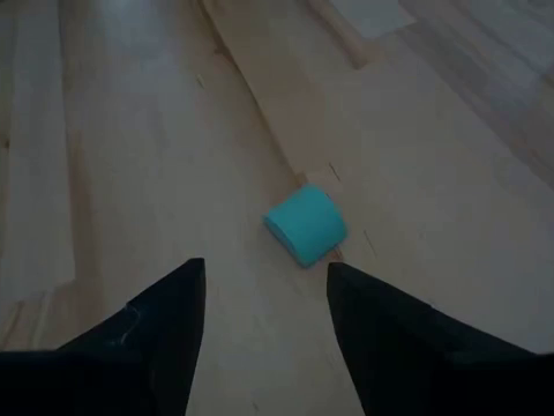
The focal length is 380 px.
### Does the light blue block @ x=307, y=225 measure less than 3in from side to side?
yes

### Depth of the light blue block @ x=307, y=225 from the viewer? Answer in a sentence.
Measured from the camera, the light blue block @ x=307, y=225 is 186mm away.

